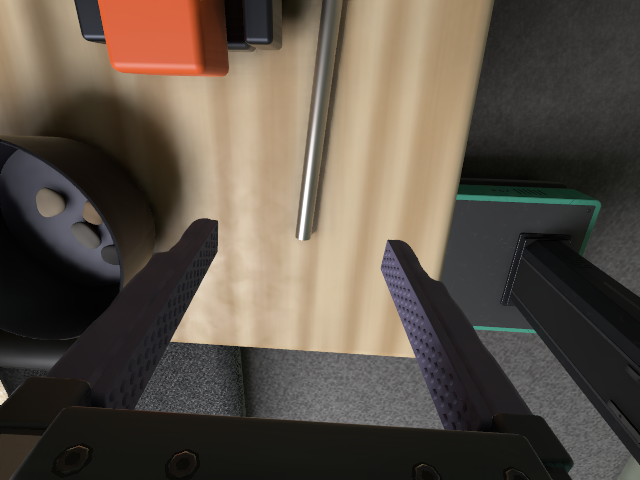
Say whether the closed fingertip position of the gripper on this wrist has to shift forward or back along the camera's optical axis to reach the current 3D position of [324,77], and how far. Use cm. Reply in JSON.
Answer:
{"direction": "forward", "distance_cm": 11.1}

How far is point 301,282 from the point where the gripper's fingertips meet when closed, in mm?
213

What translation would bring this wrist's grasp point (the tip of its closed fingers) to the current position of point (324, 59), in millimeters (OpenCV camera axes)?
(12, -147, 106)

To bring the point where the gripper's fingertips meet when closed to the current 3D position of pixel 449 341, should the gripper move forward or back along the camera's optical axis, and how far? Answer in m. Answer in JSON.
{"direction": "back", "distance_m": 0.066}

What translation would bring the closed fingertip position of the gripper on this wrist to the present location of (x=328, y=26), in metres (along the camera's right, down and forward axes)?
(0.015, -0.167, 0.096)

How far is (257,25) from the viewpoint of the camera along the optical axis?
0.224 meters

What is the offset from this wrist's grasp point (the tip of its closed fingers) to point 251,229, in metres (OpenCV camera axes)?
(-0.062, -0.013, 0.187)

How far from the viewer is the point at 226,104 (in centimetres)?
30.7

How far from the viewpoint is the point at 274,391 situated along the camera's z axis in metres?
1.465

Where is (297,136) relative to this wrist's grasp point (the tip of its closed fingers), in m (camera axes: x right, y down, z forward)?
(-0.012, -0.097, 0.146)

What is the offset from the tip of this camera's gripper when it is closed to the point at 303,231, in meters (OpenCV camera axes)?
(-0.008, -0.011, 0.167)

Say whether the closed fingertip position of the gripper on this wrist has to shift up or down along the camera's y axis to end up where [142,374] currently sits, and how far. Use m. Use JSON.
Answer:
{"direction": "down", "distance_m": 0.032}

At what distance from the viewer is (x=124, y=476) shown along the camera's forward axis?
4.8 cm

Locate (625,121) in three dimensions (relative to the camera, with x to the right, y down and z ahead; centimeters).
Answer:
(85.2, -33.0, 95.6)

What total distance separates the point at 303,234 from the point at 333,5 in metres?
0.190

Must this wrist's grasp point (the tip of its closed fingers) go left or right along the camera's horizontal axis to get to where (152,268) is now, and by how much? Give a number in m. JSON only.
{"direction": "left", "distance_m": 0.048}

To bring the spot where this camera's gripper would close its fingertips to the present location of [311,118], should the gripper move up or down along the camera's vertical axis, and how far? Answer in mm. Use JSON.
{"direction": "up", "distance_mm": 107}

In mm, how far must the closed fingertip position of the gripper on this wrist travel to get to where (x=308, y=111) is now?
180
